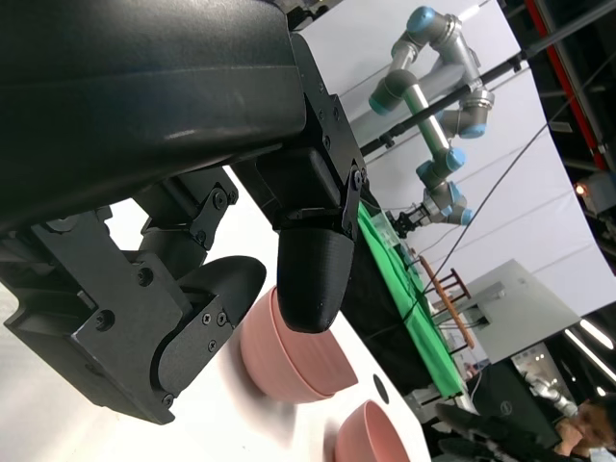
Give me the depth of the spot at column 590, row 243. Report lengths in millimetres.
2269
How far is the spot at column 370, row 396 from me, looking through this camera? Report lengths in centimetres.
64.4
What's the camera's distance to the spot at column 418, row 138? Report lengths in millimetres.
2028
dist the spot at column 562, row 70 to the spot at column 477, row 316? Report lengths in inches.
126.7
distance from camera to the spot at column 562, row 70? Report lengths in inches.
143.4
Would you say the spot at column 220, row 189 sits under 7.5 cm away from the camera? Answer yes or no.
No.
